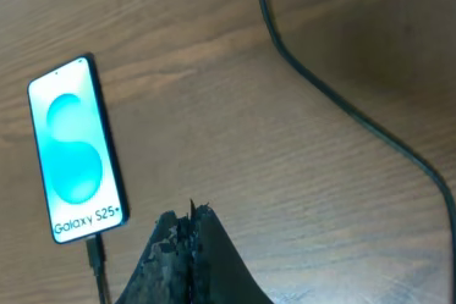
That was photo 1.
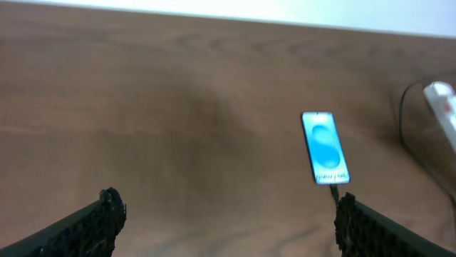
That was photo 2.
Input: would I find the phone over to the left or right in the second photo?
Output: right
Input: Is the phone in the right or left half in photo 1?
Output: left
